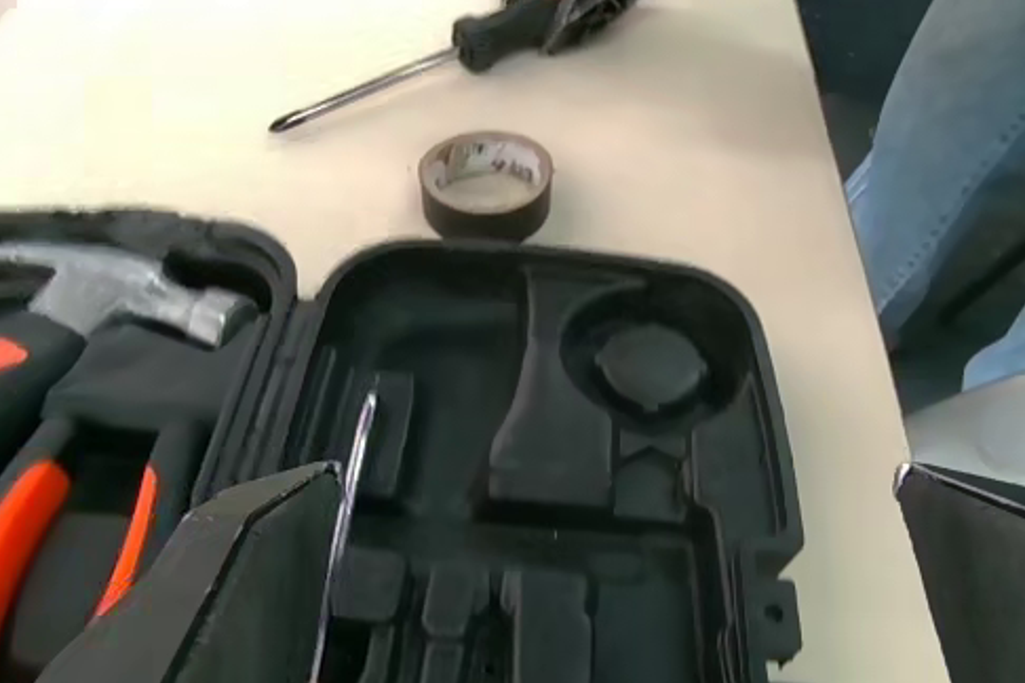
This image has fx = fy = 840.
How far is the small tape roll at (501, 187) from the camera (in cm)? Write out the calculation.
Actual span ≈ 4.7 cm
Endpoints: (420, 187), (549, 187)
Span in the image = 549 − 420 = 129 px
Depth = focal length × actual span / span in the image = 840 × 4.7 / 129 = 30.6 cm
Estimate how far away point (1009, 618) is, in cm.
7.9
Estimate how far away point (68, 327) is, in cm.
25.0
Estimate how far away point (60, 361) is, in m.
0.242
